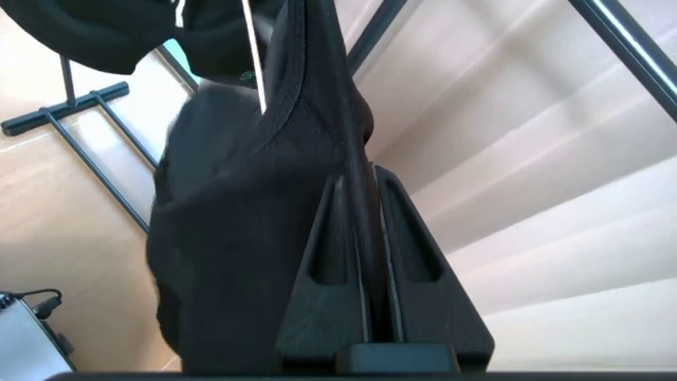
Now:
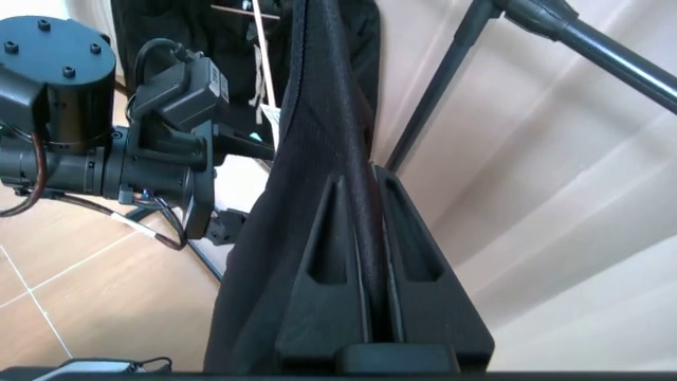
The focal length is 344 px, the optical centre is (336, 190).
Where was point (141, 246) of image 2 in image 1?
[27, 161]
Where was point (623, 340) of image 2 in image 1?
[514, 286]
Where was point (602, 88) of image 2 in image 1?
[549, 44]
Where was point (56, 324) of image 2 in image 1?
out of view
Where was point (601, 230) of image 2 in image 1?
[518, 187]
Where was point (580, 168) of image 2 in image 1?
[512, 125]
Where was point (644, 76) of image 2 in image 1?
[613, 18]
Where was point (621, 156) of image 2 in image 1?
[550, 117]
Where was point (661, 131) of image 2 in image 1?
[590, 97]
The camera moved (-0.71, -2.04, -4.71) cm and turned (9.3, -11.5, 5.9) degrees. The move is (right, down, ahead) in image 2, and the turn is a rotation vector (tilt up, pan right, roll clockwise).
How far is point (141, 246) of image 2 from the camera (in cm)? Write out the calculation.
In image 1: (27, 161)
Lens distortion: small
Corrected for the turn = (27, 161) rotated by (-9.3, 11.5, -5.9) degrees = (134, 242)
Disparity in x = 134 − 141 = -7 px, too small to triangulate
Depth ≈ 125.5 cm
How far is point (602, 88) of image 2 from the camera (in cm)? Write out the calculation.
In image 1: (549, 44)
Lens distortion: small
Corrected for the turn = (549, 44) rotated by (-9.3, 11.5, -5.9) degrees = (625, 63)
Disparity in y = 63 − 88 = -25 px
Pixels from centre = 63 − 190 = -127 px
Depth = (focal length × move down − pixels from centre × move ahead) ÷ disparity = (344 × (-2.04) − (-127) × (-4.71)) ÷ (-25) = (-701.76 − 598.17) ÷ (-25) = -1299.93 ÷ (-25) = 52.0 cm
